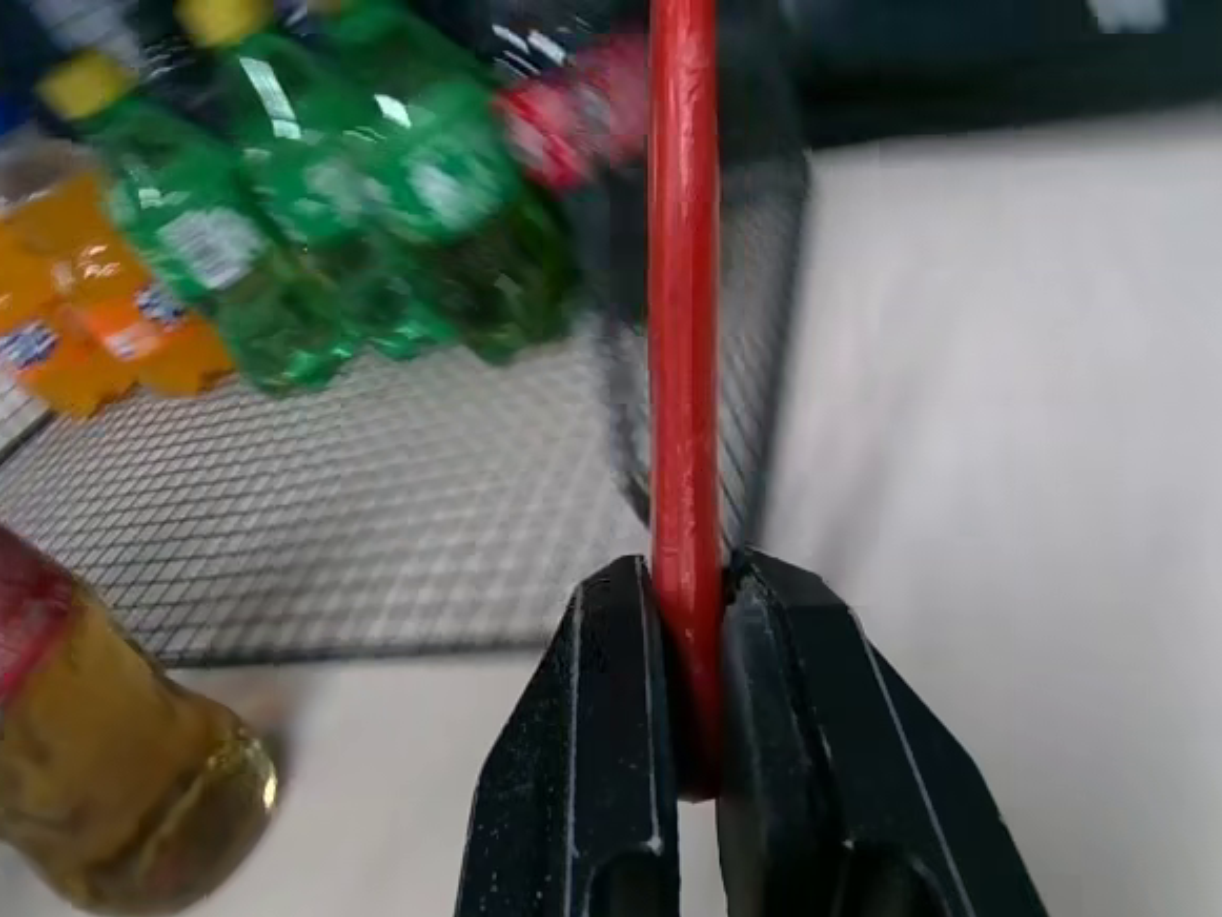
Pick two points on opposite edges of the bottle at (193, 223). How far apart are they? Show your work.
Real size: about 5.2 cm
Endpoints: (145, 262), (243, 185)
Size in the image = sqrt((243 - 145)^2 + (262 - 185)^2) = 125 px
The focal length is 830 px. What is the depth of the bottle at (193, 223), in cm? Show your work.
Depth = focal length * real size / size in the image = 830 * 5.2 / 125 = 34.5 cm
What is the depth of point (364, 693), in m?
0.237
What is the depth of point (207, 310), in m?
0.359
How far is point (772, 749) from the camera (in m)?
0.065
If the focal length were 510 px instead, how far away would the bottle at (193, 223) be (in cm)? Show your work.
Depth = focal length * real size / size in the image = 510 * 5.2 / 125 = 21.2 cm
